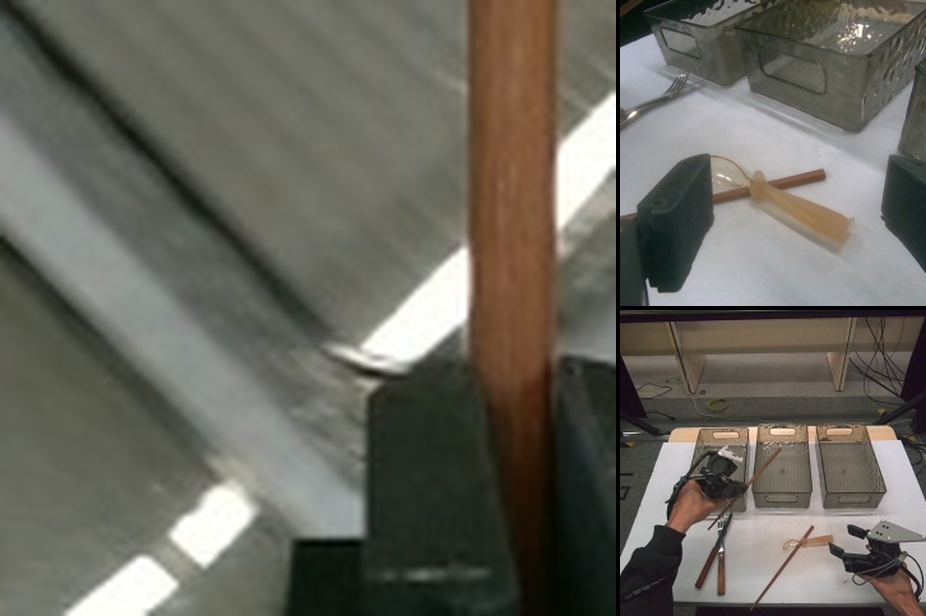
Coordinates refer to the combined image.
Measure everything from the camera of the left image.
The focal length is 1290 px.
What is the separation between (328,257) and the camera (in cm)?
26.0

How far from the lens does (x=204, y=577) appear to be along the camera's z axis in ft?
0.775

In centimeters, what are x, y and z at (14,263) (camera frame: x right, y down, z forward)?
(-5.8, -0.9, 26.3)

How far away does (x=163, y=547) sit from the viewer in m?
0.239

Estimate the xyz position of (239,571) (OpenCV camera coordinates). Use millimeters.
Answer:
(-12, 49, 237)

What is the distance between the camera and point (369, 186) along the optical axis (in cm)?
26.6

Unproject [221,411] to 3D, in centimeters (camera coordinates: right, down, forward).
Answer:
(-1.6, 2.0, 24.9)

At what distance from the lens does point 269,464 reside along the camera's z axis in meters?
0.245

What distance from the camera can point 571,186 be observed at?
264mm

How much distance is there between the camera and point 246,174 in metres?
0.268

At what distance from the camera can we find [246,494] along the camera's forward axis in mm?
243

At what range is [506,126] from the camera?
0.296 feet

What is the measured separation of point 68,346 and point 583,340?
101 millimetres

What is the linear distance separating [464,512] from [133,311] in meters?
0.184
